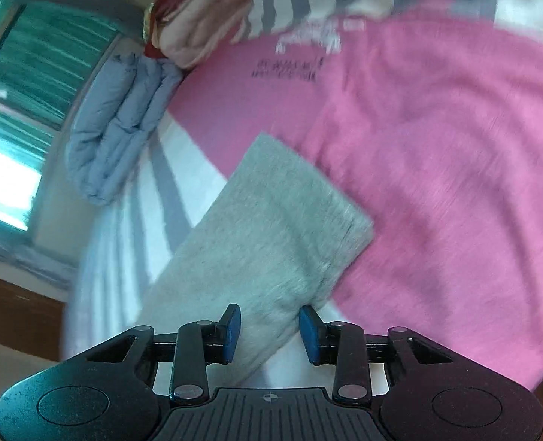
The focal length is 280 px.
how far away is point (415, 293) from the camera in this shot
Answer in cm.
Answer: 12.2 centimetres
What's the distance from my viewpoint to point (378, 112) in cm?
Answer: 17.7 centimetres
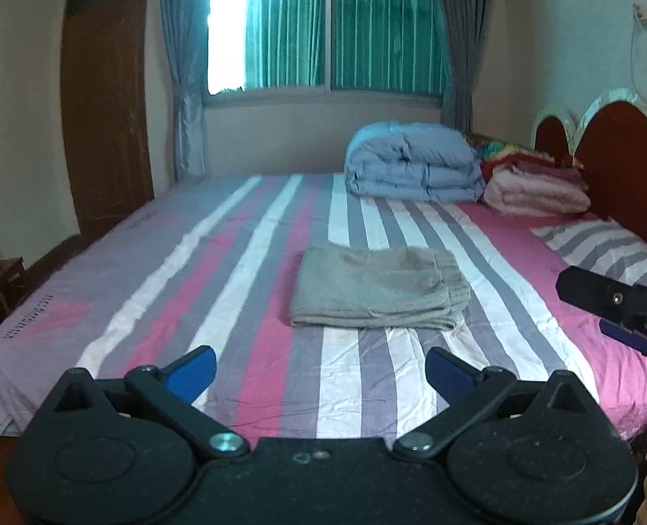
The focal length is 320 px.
how far away is point (266, 82) from the camera in this shot
Answer in cm.
Answer: 191.6 centimetres
What's the distance from my viewpoint to point (100, 134) in cm?
Answer: 163.0 centimetres
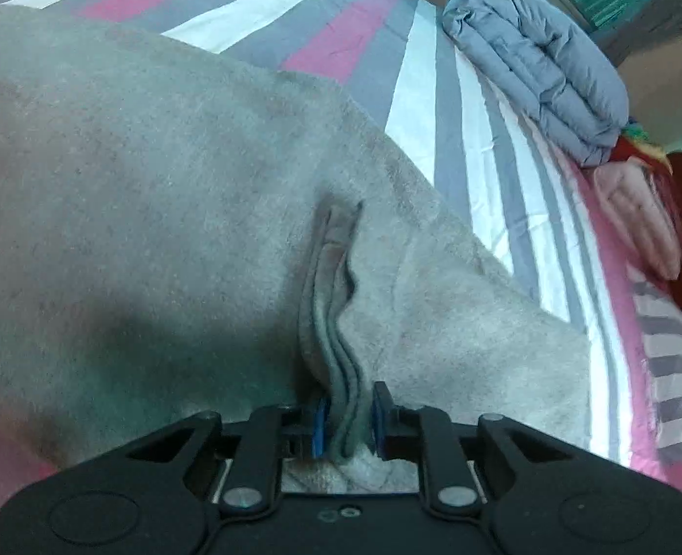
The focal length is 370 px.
how far away is point (389, 216) from the camera in this shot
Answer in cm.
Answer: 21.8 centimetres
What's the distance from my viewpoint to point (554, 229) in cm?
Answer: 43.0 centimetres
